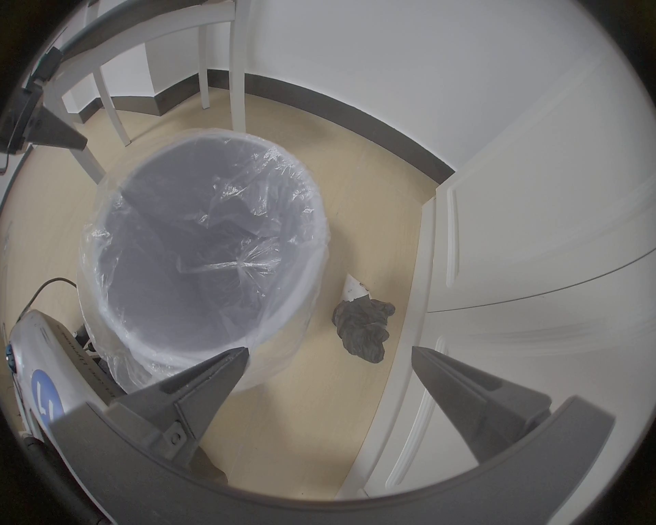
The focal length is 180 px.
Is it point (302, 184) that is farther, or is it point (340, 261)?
point (340, 261)

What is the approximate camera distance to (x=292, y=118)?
0.536 m

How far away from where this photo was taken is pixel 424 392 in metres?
0.240

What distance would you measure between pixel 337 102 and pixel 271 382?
86.4cm

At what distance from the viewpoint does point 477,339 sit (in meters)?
0.200

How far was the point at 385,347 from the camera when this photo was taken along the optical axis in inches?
15.27

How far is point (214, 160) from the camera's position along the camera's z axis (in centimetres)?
16.6

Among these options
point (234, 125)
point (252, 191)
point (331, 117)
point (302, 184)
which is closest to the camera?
point (302, 184)

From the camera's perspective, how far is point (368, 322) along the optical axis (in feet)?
0.796

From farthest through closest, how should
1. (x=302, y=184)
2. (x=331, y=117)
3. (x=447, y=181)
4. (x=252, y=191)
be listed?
(x=331, y=117) → (x=447, y=181) → (x=252, y=191) → (x=302, y=184)

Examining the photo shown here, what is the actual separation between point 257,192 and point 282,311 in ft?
0.484

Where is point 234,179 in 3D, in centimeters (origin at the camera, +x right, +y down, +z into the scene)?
(-11.5, -10.2, 18.8)

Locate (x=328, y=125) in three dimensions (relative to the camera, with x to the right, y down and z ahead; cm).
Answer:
(0.1, -53.2, 57.5)

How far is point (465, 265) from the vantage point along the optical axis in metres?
0.282

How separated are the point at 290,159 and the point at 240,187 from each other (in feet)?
0.253

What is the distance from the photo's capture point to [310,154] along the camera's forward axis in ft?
1.637

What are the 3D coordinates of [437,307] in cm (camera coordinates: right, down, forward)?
(21.7, 8.8, 31.0)

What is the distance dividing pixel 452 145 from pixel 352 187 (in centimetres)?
43.8

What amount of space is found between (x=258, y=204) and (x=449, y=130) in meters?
0.691

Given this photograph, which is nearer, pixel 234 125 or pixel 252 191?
pixel 252 191

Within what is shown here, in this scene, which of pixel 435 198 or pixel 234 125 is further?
pixel 435 198

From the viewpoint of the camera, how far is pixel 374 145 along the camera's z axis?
609mm

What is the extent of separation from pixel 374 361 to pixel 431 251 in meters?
0.336
